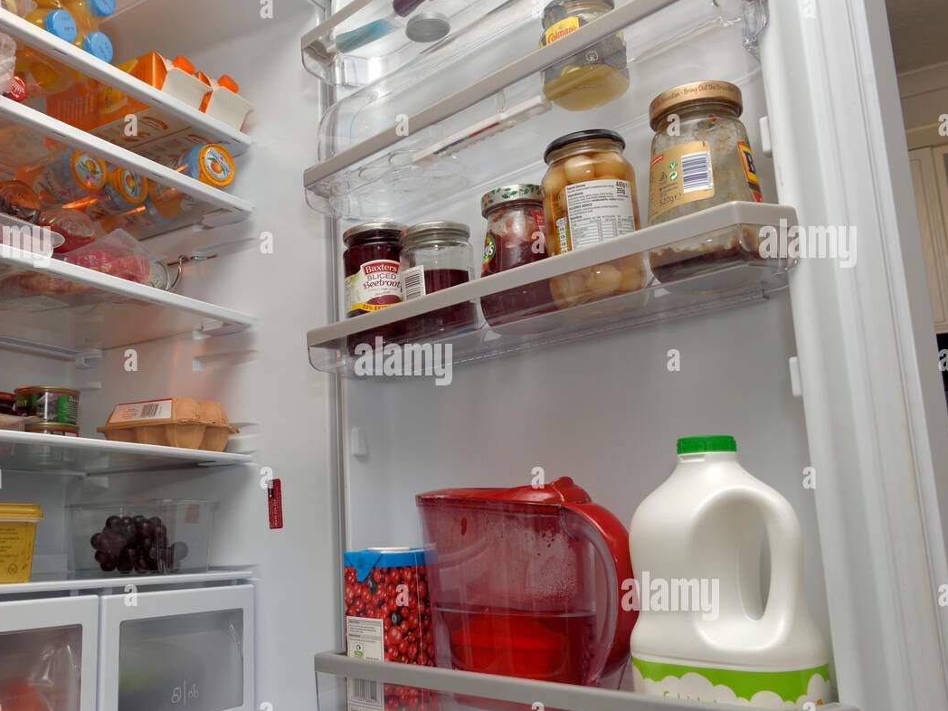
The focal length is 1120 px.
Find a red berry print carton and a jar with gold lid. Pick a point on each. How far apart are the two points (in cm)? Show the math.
Red berry print carton: at (396, 639), depth ≈ 93.7 cm
Jar with gold lid: at (700, 175), depth ≈ 79.6 cm
Offset in the image plane ≈ 42.2 cm
Depth offset = 93.7 - 79.6 = 14.1 cm
Distance = sqrt(offset in the image plane^2 + depth offset^2) = sqrt(42.2^2 + 14.1^2) = 44.5 cm
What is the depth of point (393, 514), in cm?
111.6
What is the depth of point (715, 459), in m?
0.791
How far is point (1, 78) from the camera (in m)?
0.975
